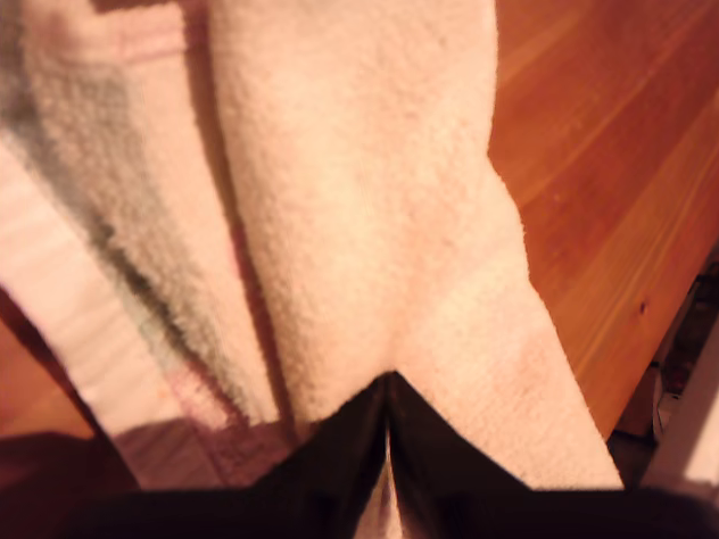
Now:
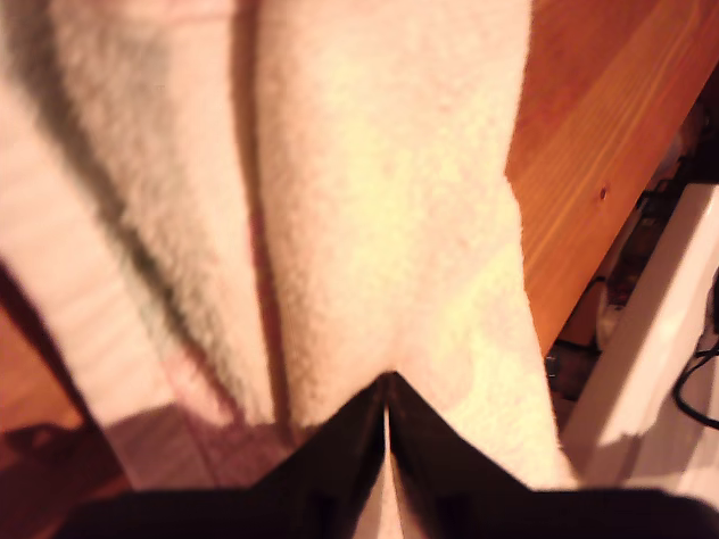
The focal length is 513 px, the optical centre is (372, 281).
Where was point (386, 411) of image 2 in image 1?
moved
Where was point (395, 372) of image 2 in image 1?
moved
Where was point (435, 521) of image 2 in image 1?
on the gripper
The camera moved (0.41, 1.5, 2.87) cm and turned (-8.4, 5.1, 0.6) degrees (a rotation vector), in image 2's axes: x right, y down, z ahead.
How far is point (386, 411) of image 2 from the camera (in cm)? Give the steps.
In image 1: it moved, so can't triangulate
Estimated depth: about 11.4 cm
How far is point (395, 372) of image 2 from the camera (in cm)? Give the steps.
In image 1: it moved, so can't triangulate
Estimated depth: about 12.3 cm
